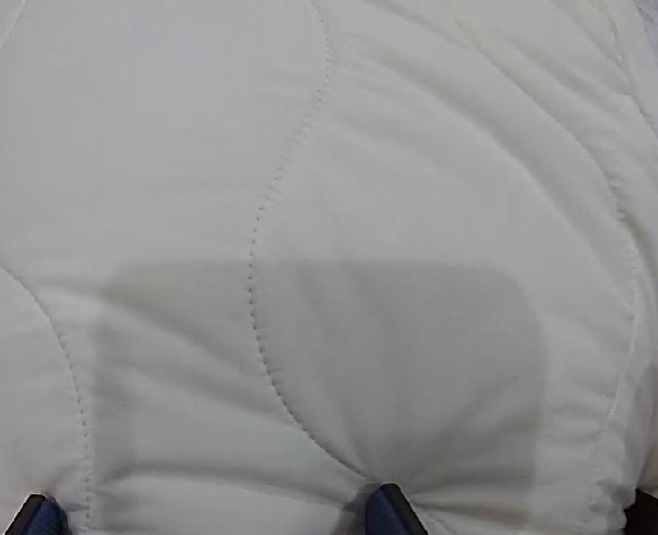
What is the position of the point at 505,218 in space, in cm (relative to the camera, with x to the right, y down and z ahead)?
(4.3, -1.3, 13.0)

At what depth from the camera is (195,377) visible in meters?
0.109

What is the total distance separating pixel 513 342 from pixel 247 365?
0.201ft

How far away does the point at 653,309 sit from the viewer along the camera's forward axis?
5.72 inches

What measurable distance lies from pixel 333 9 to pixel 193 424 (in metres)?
0.109

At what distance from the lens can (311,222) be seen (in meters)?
0.119

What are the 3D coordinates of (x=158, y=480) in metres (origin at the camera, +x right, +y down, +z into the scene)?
(-0.033, 0.043, 0.102)

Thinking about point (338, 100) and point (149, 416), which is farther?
point (338, 100)

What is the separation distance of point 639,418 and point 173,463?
129 millimetres

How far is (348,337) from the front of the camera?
0.116 metres

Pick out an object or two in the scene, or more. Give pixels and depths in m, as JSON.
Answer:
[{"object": "cream quilted garment", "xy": [300, 201], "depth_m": 0.120}]

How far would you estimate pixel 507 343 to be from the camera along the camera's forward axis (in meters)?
0.123

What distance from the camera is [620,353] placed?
0.135m

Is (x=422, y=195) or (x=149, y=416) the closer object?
(x=149, y=416)

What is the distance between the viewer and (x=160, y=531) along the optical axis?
0.323 ft

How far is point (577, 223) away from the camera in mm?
136

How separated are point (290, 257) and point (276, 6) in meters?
0.070

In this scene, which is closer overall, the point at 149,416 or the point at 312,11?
the point at 149,416
